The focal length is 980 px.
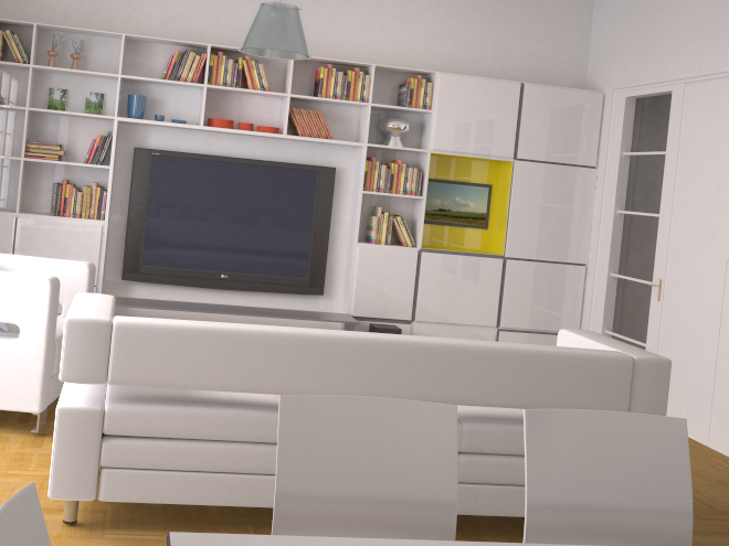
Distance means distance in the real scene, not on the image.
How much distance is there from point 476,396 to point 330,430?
5.86 ft

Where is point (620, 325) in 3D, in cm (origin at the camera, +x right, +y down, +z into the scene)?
(214, 44, 842)

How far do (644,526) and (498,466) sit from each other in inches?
63.1

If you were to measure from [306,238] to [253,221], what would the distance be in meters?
0.47

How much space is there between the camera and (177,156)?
7.77 metres

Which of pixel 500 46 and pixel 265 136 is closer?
pixel 265 136

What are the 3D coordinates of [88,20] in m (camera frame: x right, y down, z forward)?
(-2.22, -2.03, 7.66)

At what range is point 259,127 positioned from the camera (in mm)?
7789

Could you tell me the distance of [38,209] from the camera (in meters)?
7.64

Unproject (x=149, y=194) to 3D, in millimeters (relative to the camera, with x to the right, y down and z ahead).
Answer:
(-1724, -627, 7759)

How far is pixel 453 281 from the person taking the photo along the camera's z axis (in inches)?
323

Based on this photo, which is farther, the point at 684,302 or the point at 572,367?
the point at 684,302

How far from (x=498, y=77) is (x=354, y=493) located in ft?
21.3

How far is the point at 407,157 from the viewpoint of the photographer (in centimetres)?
830

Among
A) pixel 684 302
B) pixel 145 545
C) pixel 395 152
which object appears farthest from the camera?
pixel 395 152

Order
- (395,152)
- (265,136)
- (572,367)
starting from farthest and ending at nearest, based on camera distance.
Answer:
(395,152), (265,136), (572,367)

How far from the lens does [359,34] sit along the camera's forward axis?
818 centimetres

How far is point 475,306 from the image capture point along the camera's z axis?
826 centimetres

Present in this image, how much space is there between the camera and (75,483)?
3888mm

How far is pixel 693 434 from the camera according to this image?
6835mm

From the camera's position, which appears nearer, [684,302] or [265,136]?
[684,302]

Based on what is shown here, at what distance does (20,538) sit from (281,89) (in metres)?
6.74

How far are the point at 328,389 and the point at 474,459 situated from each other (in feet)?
2.34
